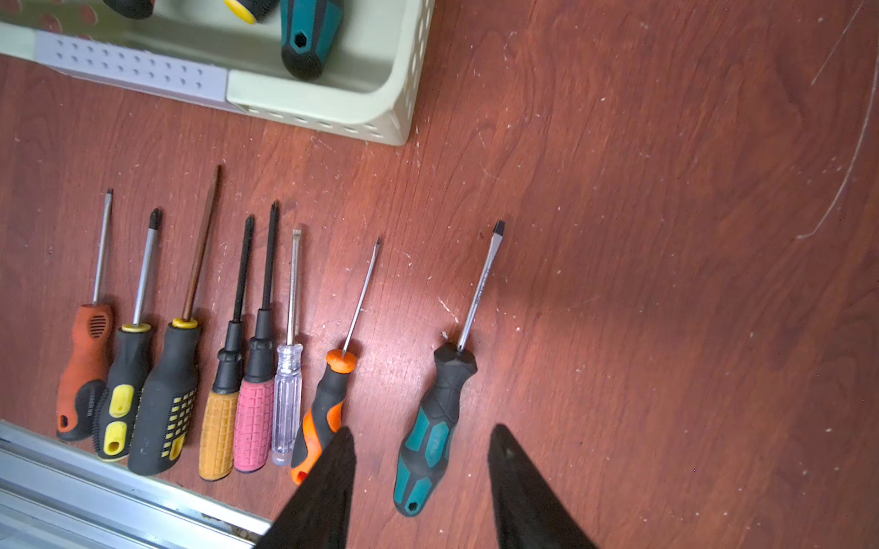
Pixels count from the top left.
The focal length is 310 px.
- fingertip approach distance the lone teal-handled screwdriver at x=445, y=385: 0.072m
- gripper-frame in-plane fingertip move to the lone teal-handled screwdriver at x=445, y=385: 0.008m to the right / 0.050m down
